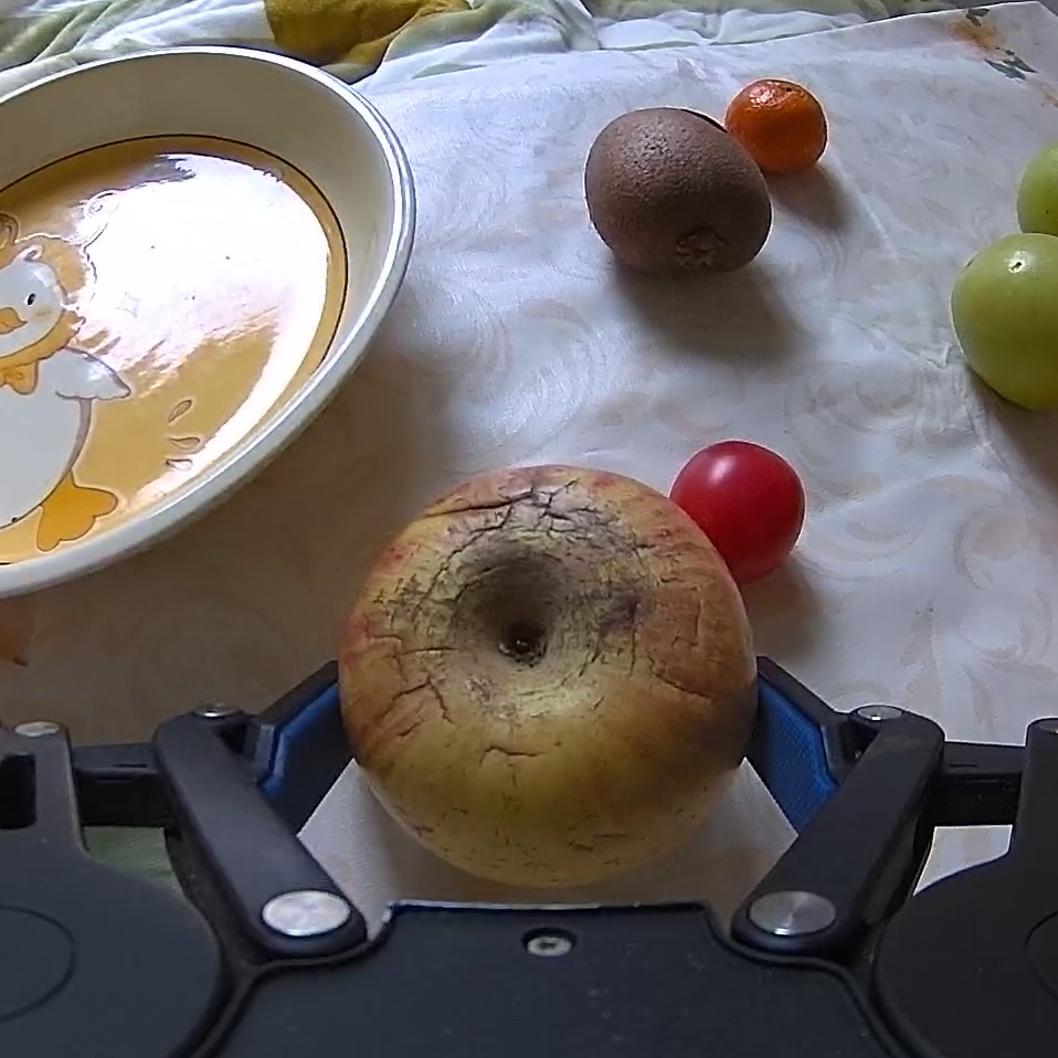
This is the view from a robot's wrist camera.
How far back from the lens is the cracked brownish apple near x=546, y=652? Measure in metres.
0.114 m.

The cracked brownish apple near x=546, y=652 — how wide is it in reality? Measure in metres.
0.061 m.

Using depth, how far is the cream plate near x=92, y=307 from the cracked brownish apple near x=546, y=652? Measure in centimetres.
17.3 cm.

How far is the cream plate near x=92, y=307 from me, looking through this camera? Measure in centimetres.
20.3 cm.

